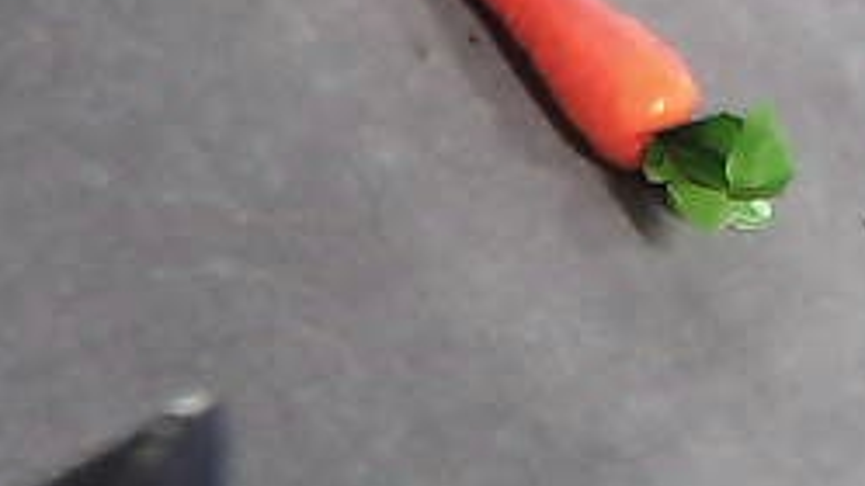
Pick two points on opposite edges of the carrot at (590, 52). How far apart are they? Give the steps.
Actual size ≈ 4.1 cm
Edges: (554, 102), (622, 10)
Apparent size = √((622 - 554)² + (102 - 10)²) = 114 px
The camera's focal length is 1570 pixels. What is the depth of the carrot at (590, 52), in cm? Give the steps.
Depth = focal length × actual size / apparent size = 1570 × 4.1 / 114 = 56.5 cm
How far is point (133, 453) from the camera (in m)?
0.117
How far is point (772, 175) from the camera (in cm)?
51.8
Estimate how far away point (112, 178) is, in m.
0.437
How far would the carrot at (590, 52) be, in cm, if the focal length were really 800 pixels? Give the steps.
Depth = focal length × actual size / apparent size = 800 × 4.1 / 114 = 28.8 cm
